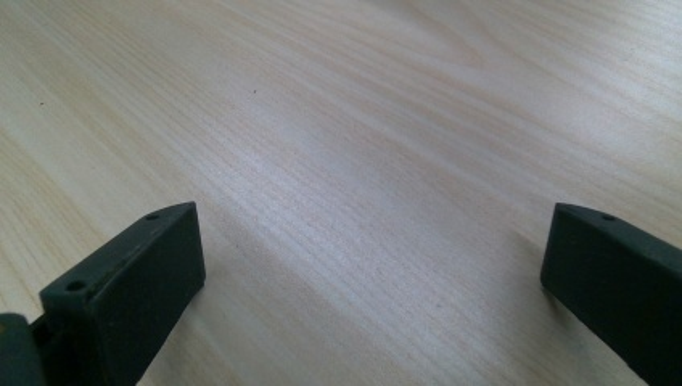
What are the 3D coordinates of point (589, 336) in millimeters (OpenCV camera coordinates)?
(82, 47, 113)

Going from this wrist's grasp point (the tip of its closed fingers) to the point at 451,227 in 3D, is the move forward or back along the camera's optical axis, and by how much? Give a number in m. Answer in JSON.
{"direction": "forward", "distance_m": 0.020}

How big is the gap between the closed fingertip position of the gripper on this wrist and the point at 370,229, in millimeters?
22

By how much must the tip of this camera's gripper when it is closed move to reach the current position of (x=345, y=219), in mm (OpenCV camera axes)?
(-7, 2, 23)

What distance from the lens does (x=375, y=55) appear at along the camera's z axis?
0.176 meters

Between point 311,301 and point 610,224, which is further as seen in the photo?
point 311,301

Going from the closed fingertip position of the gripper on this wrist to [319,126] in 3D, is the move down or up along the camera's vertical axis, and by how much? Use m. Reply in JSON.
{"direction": "up", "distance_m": 0.039}

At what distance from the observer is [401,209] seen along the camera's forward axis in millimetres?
137

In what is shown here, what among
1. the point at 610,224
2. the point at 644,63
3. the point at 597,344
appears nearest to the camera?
the point at 610,224

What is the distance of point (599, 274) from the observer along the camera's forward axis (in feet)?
0.252

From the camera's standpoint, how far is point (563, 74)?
16.6 cm

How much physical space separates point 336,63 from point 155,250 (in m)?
0.131

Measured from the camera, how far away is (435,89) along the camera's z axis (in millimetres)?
164

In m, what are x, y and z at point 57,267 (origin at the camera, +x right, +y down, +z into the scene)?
(-0.106, 0.028, 0.130)

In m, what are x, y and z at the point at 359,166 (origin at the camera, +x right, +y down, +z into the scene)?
(0.008, -0.011, 0.146)

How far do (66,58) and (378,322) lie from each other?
205 millimetres

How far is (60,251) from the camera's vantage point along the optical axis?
13.3 cm

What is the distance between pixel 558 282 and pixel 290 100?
128 millimetres

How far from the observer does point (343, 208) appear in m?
0.138

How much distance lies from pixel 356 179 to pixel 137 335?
94 mm

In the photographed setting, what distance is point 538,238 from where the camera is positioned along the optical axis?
0.130 m

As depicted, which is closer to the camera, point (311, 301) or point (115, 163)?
point (311, 301)

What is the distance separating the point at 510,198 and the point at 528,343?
53 millimetres

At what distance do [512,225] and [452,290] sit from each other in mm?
35

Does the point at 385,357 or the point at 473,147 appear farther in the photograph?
the point at 473,147

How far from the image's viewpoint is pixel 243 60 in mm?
177

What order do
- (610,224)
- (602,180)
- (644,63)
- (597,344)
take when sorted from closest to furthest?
(610,224) < (597,344) < (602,180) < (644,63)
